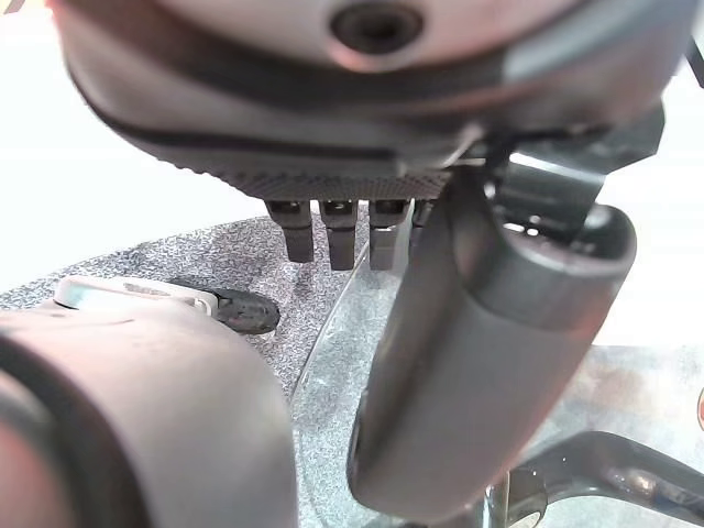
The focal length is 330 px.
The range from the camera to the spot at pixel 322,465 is 557 millimetres.
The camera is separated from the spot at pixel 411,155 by 60 millimetres.
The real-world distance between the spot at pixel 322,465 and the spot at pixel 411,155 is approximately 605 millimetres.
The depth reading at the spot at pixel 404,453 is 88 millimetres.
